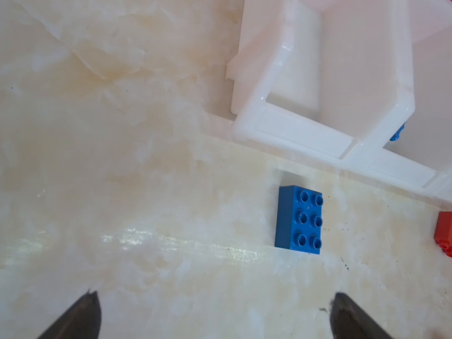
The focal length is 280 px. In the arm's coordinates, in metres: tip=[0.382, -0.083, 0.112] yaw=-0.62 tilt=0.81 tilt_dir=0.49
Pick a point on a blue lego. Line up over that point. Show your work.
Blue lego: pixel (298, 227)
Where the gripper would land: (147, 266)
Gap right in the picture ≈ 0.116 m
Gap up in the picture ≈ 0.023 m
Picture right, in the arm's axes = (cos(yaw), sin(yaw)) = (cos(-0.62), sin(-0.62)) = (0.814, -0.581)
Picture up, in the arm's axes = (-sin(yaw), cos(yaw)) = (0.581, 0.814)
Move = gap right * picture right + gap up * picture up = 0.116 * (0.814, -0.581) + 0.023 * (0.581, 0.814) = (0.108, -0.049) m
Target = tip + move = (0.382, -0.083) + (0.108, -0.049) = (0.490, -0.132) m
Distance to move = sqrt(0.108^2 + (-0.049)^2) = 0.119 m
Lined up before moving (within 0.02 m)? 0.119 >= 0.02, so no
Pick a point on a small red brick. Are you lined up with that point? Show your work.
Small red brick: pixel (451, 230)
Where the gripper would land: (147, 266)
Gap right in the picture ≈ 0.358 m
Gap up in the picture ≈ 0.017 m
Picture right, in the arm's axes = (cos(yaw), sin(yaw)) = (cos(-0.62), sin(-0.62)) = (0.814, -0.581)
Picture up, in the arm's axes = (-sin(yaw), cos(yaw)) = (0.581, 0.814)
Move = gap right * picture right + gap up * picture up = 0.358 * (0.814, -0.581) + 0.017 * (0.581, 0.814) = (0.301, -0.194) m
Target = tip + move = (0.382, -0.083) + (0.301, -0.194) = (0.683, -0.277) m
Distance to move = sqrt(0.301^2 + (-0.194)^2) = 0.358 m
Lined up (within 0.02 m)? 0.358 >= 0.02, so no
